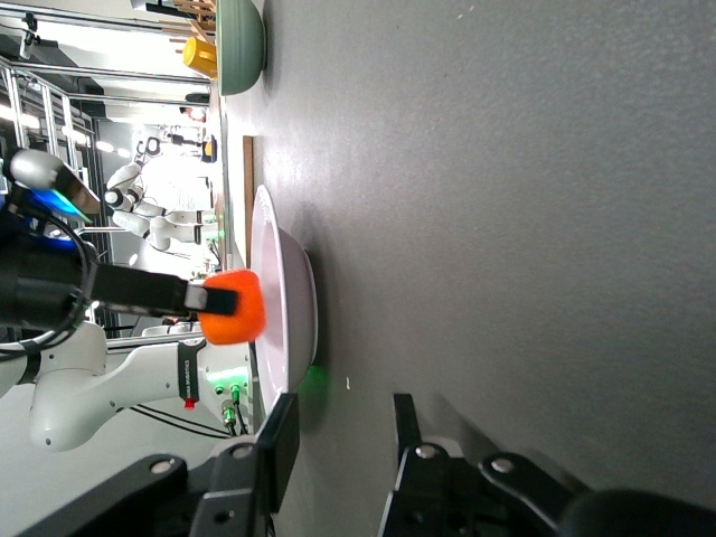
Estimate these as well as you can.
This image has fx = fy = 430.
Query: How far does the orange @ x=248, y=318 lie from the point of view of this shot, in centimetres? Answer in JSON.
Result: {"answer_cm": 38.9}
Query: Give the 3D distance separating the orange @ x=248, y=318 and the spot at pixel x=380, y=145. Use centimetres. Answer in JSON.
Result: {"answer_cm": 23.2}
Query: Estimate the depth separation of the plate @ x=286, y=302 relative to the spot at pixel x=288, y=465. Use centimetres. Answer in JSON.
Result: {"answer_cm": 14.6}
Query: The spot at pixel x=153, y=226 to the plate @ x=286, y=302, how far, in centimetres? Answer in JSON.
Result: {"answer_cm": 264.2}
